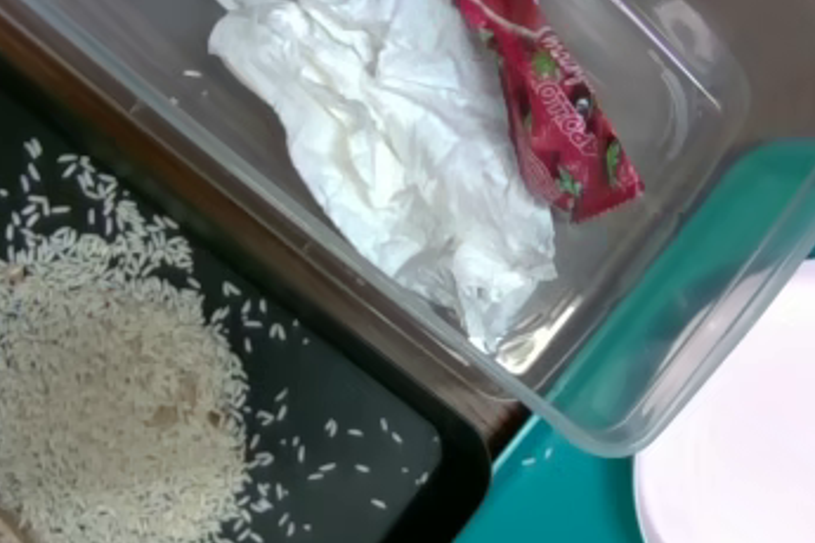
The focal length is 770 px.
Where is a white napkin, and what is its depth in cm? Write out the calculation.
Location: (353, 50)
Opposite edges: (312, 190), (492, 63)
Size in pixels = √((492 − 312)² + (190 − 63)²) = 220 px
Real size ≈ 8.6 cm
Depth = focal length × real size ÷ size in pixels = 770 × 8.6 ÷ 220 = 30.1 cm
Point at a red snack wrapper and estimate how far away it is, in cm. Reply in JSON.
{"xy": [584, 180], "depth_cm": 28.8}
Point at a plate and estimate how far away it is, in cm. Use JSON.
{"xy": [804, 480], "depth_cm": 37.8}
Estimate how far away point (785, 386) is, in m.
0.371
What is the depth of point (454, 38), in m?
0.293
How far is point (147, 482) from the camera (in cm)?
31.7
